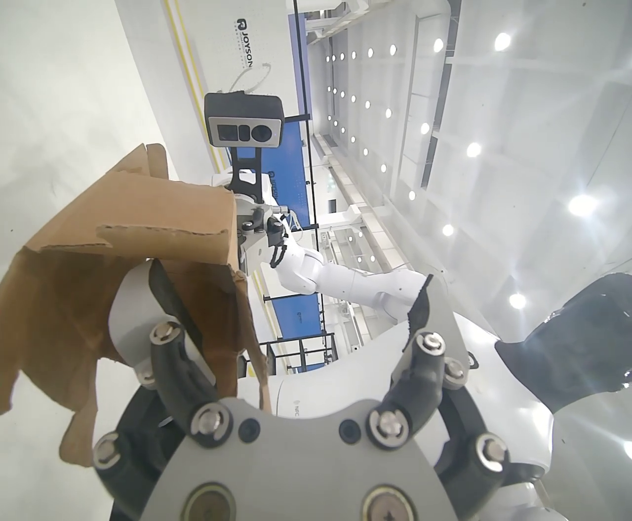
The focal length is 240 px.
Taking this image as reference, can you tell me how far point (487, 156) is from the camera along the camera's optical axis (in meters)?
3.68

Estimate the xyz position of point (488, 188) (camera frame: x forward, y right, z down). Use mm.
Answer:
(3775, 3093, -1274)

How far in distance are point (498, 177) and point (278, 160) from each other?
11.471 feet

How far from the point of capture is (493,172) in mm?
3642

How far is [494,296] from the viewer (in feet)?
13.02

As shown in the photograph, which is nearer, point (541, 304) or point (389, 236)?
point (541, 304)

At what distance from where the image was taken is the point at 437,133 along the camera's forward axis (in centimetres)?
442.3

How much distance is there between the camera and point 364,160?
6.80 m

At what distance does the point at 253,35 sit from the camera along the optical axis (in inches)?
82.61

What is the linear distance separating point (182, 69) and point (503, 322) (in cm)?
570.0

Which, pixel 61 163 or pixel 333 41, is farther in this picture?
pixel 333 41

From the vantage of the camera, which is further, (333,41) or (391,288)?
(333,41)

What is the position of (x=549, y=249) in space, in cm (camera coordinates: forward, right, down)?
(313.8, 353.5, -21.5)

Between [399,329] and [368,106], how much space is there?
7.19m

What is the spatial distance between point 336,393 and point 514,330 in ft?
15.94

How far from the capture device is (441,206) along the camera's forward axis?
4648mm

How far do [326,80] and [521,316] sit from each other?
751.2 cm

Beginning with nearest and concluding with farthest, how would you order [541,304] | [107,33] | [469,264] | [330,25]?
1. [107,33]
2. [541,304]
3. [469,264]
4. [330,25]

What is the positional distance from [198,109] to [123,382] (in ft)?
9.58

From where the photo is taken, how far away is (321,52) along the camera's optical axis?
6.27 m

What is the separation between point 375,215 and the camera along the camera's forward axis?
21.502ft

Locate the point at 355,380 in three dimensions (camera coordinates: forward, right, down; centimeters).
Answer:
(42.1, 9.7, 20.9)

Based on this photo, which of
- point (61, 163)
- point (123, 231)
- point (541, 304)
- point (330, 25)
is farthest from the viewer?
point (330, 25)
